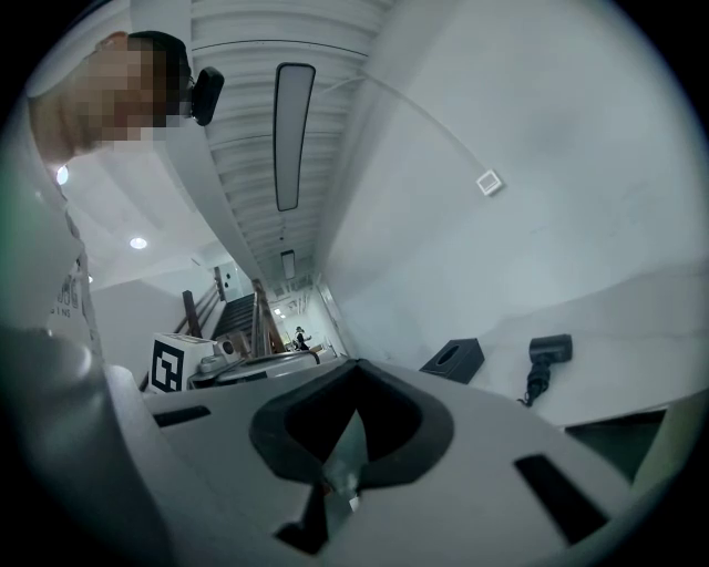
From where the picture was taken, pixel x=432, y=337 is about 118.3 centimeters away.
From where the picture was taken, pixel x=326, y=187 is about 187.4 centimeters away.
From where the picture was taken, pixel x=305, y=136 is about 113.0 centimeters away.
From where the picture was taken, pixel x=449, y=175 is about 66.6 centimeters away.
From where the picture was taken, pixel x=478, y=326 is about 80.0 centimeters away.
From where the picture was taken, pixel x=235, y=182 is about 122.7 centimeters away.
